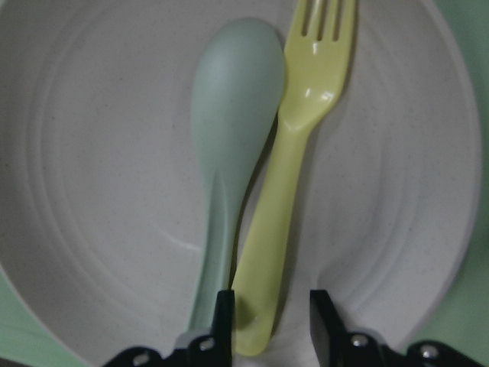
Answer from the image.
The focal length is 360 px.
Question: sideways + vertical offset from gripper axis to the off-white plate at pixel (98, 191)
Answer: 3.2 inches to the left, then 2.1 inches up

Question: sideways + vertical offset from gripper axis to the mint-green spoon at pixel (229, 115)
Answer: 0.7 inches to the left, then 3.4 inches up

Question: sideways + vertical offset from gripper axis to the yellow fork at pixel (294, 177)
Answer: 0.3 inches to the right, then 2.5 inches up

Question: remaining gripper advance to the off-white plate at pixel (98, 191)?
Answer: approximately 0.4 inches

